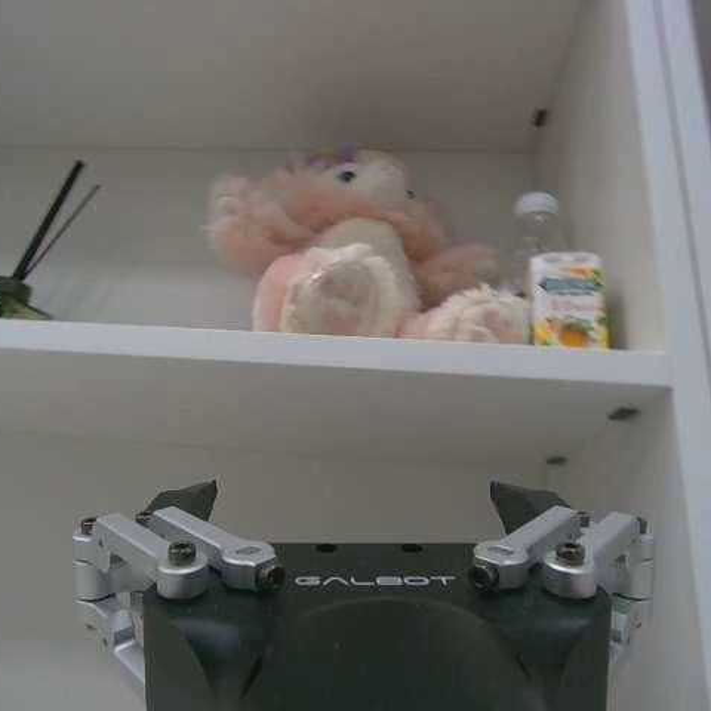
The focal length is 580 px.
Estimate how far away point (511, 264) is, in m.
0.43
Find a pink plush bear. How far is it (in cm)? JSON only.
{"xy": [348, 252], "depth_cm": 31.3}
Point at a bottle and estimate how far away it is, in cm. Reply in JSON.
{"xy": [535, 208], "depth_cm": 43.8}
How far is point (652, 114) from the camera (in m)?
0.33
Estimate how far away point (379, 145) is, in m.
0.61
